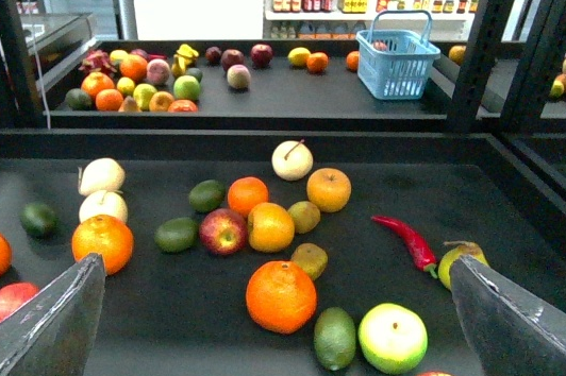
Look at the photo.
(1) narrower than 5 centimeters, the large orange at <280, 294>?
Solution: No
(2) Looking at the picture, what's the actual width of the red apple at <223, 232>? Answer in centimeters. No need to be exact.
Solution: 8 centimeters wide.
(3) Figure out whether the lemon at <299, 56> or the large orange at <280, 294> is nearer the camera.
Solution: That would be the large orange.
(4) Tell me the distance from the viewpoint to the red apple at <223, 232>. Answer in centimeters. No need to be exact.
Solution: Its depth is about 71 centimeters.
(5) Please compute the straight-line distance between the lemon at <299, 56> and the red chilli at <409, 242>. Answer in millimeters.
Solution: Close to 1149 millimeters.
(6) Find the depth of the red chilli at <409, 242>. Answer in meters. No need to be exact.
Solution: 0.75 meters.
